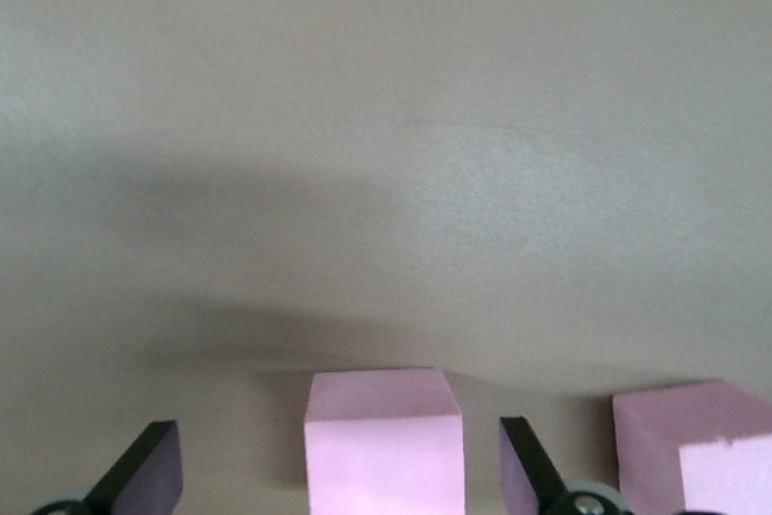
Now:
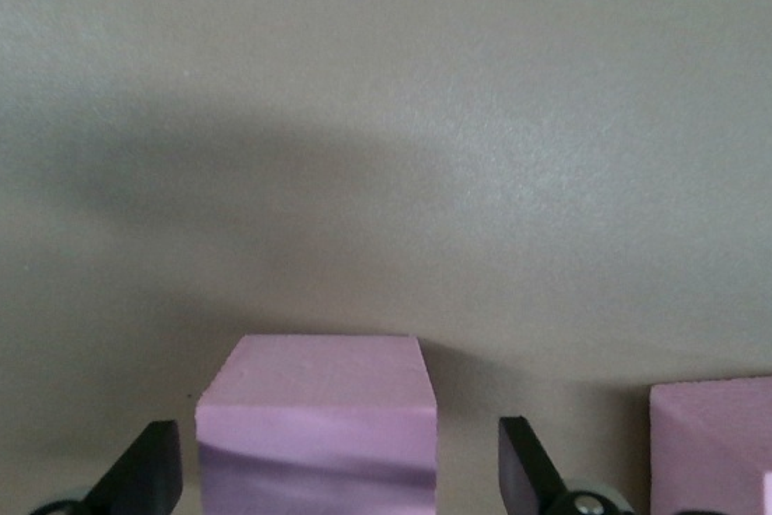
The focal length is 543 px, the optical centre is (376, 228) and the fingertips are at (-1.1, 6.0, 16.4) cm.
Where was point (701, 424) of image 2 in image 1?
[647, 420]
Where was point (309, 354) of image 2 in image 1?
[367, 384]
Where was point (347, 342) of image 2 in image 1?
[391, 374]
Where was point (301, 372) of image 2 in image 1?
[364, 397]
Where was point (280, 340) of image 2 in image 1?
[343, 376]
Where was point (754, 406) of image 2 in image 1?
[683, 404]
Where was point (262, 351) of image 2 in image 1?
[333, 384]
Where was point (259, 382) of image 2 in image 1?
[339, 405]
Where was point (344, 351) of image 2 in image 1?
[391, 381]
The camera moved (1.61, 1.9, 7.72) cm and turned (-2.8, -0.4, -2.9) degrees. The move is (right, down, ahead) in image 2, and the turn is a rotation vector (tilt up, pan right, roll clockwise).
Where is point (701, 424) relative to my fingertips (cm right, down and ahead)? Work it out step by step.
Match in image 1: (647, 420)
Lens distortion: small
With the camera's turn undone = (647, 420) rotated by (2.8, 0.4, 2.9) degrees = (638, 405)
Parallax in x = 638 - 701 = -63 px
Pixels from centre = 638 - 376 = 262 px
Depth = (focal length × move right - pixels from centre × move ahead) / parallax = (543 × 1.61 - 262 × 7.72) / (-63) = (874.23 - 2022.64) / (-63) = -1148.41 / (-63) = 18.2 cm
Right of the camera ≈ 11.0 cm
Down from the camera ≈ 6.7 cm
From the fingertips = (right, down, depth) - fingertips = (11.0, 6.7, 18.2) - (-1.1, 6.0, 16.4) = (12.1, 0.7, 1.8) cm
Would the fingertips close on that exact spot? no
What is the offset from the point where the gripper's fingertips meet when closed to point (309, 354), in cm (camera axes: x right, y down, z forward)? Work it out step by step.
Match in image 1: (367, 384)
Lens distortion: small
With the camera's turn undone = (367, 384) rotated by (2.8, 0.4, 2.9) degrees = (364, 355)
Parallax in x = 364 - 309 = 55 px
Pixels from centre = 364 - 376 = -12 px
Depth = (focal length × move right - pixels from centre × move ahead) / parallax = (543 × 1.61 - (-12) × 7.72) / 55 = (874.23 - (-92.64)) / 55 = 966.87 / 55 = 17.6 cm
Right of the camera = (x - centre x) × depth / focal length = (309 - 376) × 17.6 / 543 = -2.2 cm
Down from the camera = (y - centre y) × depth / focal length = (354 - 228) × 17.6 / 543 = 4.1 cm
From the fingertips = (right, down, depth) - fingertips = (-2.2, 4.1, 17.6) - (-1.1, 6.0, 16.4) = (-1.1, -1.9, 1.2) cm
Would the fingertips close on that exact spot? maybe
